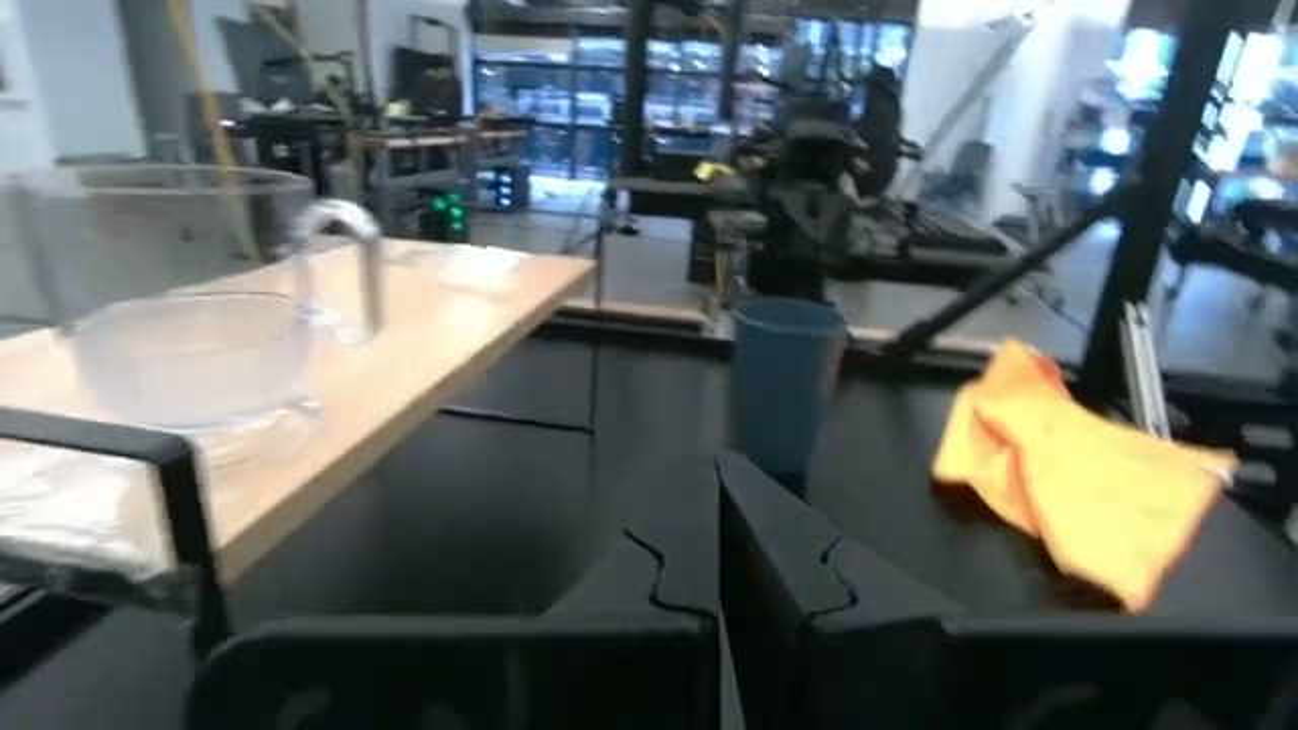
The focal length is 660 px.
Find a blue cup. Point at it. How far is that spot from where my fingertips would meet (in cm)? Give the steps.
Where the fingertips would meet: at (714, 486), depth ~ 11.0 cm
Blue cup: at (800, 366), depth ~ 46.9 cm
Ahead = object depth - fingertip depth = 46.9 - 11.0 = 35.9 cm
Right of the fingertips ~ 9.4 cm
Down from the fingertips ~ -2.3 cm
Straight-line distance = sqrt(ahead**2 + right**2 + down**2) = sqrt(35.9**2 + 9.4**2 + (-2.3)**2) = 37.2 cm
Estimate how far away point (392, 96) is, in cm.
503.5
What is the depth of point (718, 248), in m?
0.60
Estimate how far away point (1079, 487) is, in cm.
48.8
